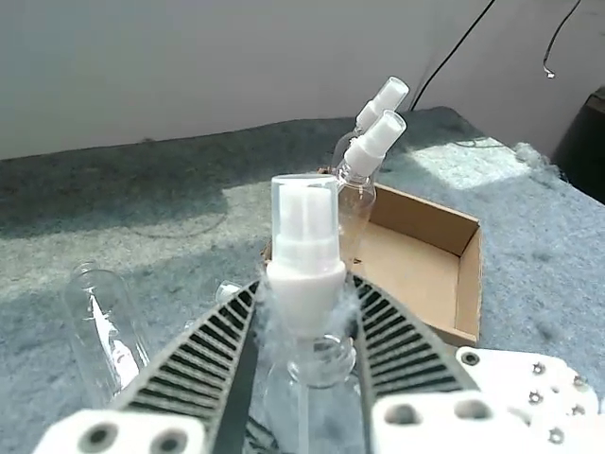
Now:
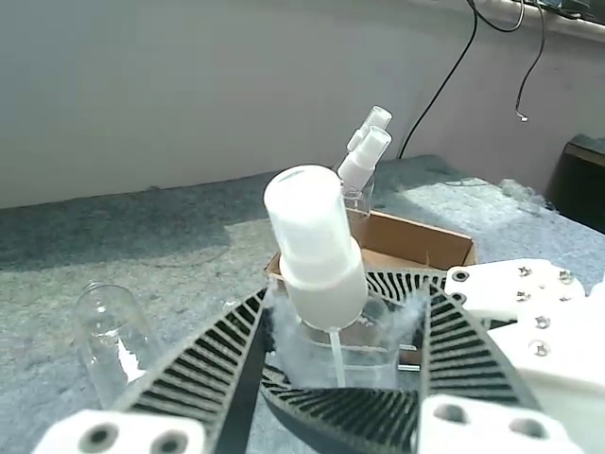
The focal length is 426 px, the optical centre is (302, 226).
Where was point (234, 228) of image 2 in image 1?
[233, 192]
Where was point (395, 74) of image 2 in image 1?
[416, 17]
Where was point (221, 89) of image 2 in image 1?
[222, 33]
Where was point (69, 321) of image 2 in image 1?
[59, 299]
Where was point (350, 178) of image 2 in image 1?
[357, 165]
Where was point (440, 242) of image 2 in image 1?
[446, 222]
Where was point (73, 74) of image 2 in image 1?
[56, 16]
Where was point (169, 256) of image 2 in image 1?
[163, 225]
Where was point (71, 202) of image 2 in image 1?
[60, 156]
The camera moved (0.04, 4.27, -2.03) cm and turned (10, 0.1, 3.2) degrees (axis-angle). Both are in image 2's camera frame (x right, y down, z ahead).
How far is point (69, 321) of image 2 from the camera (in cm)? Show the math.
In image 1: (59, 299)
Lens distortion: small
Corrected for the turn = (59, 299) rotated by (-10, -0.1, -3.2) degrees = (53, 393)
Shift in y = 393 - 321 = 72 px
Pixels from centre = 393 - 226 = 167 px
Depth = (focal length * move down - pixels from centre * move ahead) / shift = (426 * 4.27 - 167 * (-2.03)) / 72 = (1819.02 - (-339.01)) / 72 = 2158.03 / 72 = 30.0 cm
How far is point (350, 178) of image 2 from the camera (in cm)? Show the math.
In image 1: (357, 165)
Lens distortion: small
Corrected for the turn = (357, 165) rotated by (-10, -0.1, -3.2) degrees = (354, 237)
Shift in y = 237 - 178 = 59 px
Pixels from centre = 237 - 226 = 11 px
Depth = (focal length * move down - pixels from centre * move ahead) / shift = (426 * 4.27 - 11 * (-2.03)) / 59 = (1819.02 - (-22.33)) / 59 = 1841.35 / 59 = 31.2 cm
